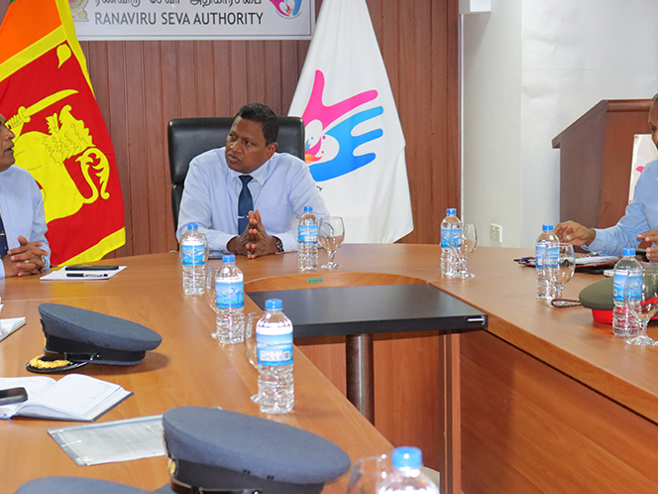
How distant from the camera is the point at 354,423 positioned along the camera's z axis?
3.82 ft

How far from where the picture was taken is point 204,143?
323 centimetres

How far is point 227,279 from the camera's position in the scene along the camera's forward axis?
5.46 ft

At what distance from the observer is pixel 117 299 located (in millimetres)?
2127

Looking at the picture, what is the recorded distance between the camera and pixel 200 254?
87.7 inches

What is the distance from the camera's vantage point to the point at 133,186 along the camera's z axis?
439cm

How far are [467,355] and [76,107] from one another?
2634 millimetres

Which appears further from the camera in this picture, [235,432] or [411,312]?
[411,312]

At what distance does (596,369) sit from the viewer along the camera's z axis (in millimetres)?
1418

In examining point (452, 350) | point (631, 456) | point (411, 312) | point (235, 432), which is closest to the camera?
point (235, 432)

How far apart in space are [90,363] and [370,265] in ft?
4.03

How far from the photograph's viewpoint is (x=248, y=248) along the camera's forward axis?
9.22 ft

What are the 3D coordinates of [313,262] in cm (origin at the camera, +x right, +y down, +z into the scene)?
(-5, 5, 258)

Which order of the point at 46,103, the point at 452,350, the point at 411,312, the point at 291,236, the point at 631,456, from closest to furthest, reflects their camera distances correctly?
1. the point at 631,456
2. the point at 411,312
3. the point at 452,350
4. the point at 291,236
5. the point at 46,103

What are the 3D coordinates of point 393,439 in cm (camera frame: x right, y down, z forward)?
(20, 59, 238)

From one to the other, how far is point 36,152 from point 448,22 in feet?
7.96

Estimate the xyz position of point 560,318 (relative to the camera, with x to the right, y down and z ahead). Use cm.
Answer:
(53, 16, 178)

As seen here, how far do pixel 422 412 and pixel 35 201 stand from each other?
5.50 feet

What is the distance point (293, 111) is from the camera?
4253mm

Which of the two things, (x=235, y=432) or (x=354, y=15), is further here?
(x=354, y=15)

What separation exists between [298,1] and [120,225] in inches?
62.3

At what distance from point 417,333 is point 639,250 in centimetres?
75
